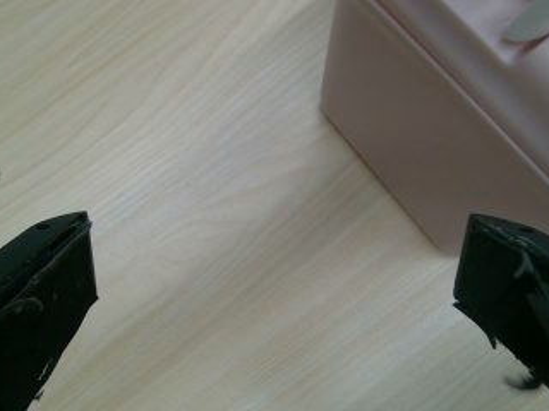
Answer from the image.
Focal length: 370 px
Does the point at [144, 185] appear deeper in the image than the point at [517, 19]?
yep
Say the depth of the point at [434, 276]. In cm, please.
Roughly 24.5cm.
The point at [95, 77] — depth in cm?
About 27.9cm.
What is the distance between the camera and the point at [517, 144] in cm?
It's about 12.5cm away.
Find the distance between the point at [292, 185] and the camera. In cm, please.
The depth is 25.8cm.
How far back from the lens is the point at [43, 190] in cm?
About 26.1cm.
